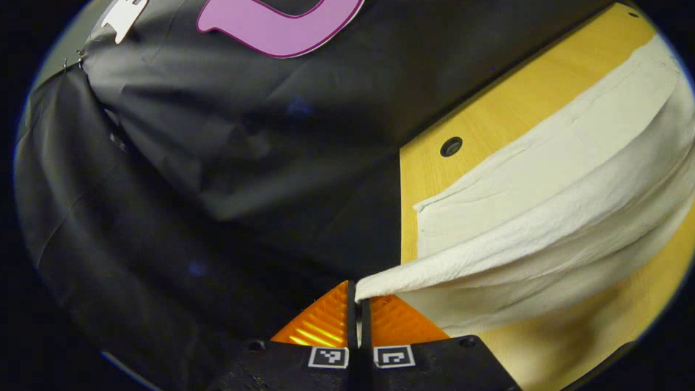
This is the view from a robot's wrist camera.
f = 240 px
Prompt: Please tell me whether the spot at pixel (x=254, y=104) or the spot at pixel (x=303, y=221) is farther from the camera.
Response: spot at pixel (x=303, y=221)

Prompt: Checking: how far is the spot at pixel (x=219, y=35) from my camera right now? Measure in centimetres. Number only.
Response: 37.4

Prompt: How far away does the spot at pixel (x=320, y=132) sit from the point where this was shot? Measure in centimetres. Number only.
Response: 60.2

Prompt: What's the distance to the spot at pixel (x=446, y=110) from the camera position? Measure in centimetres. Number only.
Response: 54.7

